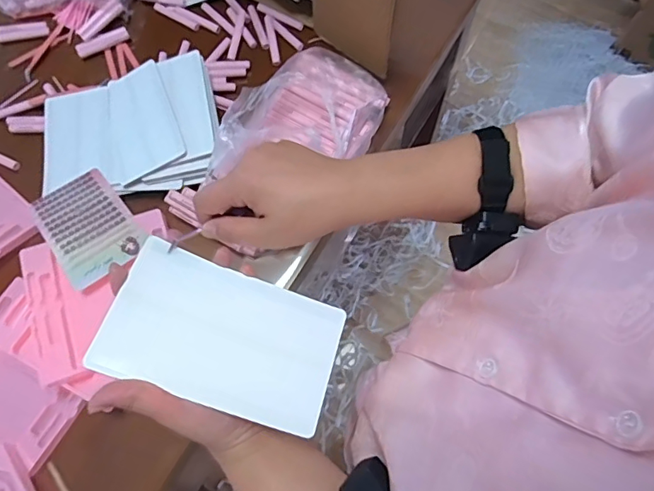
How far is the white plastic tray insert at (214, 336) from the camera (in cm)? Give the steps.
Opposite edges: (112, 303), (330, 376)
True size ≈ 17.8 cm
Size in pixels = sqrt((330 - 112)^2 + (376 - 303)^2) = 230 px
Focal length ≈ 490 px
Distance = focal length * true size / size in pixels = 490 * 17.8 / 230 = 37.9 cm
